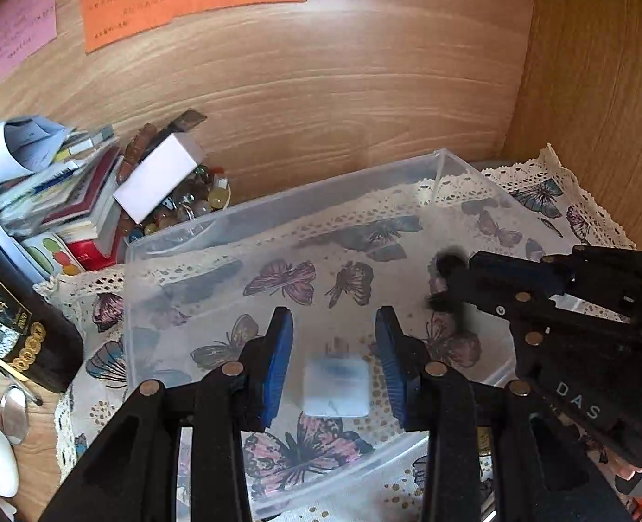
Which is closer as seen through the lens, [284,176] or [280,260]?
[280,260]

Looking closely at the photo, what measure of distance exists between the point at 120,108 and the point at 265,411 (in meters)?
0.277

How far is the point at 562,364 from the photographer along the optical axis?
6.3 centimetres

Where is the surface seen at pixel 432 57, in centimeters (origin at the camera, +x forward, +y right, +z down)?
(24.0, 12.3, -22.5)

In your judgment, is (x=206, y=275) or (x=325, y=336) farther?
(x=206, y=275)

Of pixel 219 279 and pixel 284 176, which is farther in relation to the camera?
pixel 284 176

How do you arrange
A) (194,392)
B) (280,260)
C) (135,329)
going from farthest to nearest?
(280,260) → (135,329) → (194,392)

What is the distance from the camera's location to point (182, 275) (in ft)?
0.681

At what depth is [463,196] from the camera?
0.285 metres

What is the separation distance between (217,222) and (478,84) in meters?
0.351

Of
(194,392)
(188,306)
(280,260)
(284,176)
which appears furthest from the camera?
(284,176)

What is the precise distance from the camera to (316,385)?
0.155 meters

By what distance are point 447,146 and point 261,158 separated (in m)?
0.247

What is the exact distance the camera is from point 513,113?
31.5cm

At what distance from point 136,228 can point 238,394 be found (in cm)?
19.4

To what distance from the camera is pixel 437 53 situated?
0.775ft

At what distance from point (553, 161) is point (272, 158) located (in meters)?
0.358

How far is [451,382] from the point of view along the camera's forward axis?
0.221 ft

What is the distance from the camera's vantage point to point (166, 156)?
0.591 feet

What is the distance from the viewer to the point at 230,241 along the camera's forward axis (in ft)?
0.705

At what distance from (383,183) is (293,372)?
159mm

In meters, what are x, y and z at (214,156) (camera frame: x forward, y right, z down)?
(0.261, -0.109, -0.104)

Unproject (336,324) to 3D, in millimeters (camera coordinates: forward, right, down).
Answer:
(197, 11, 44)
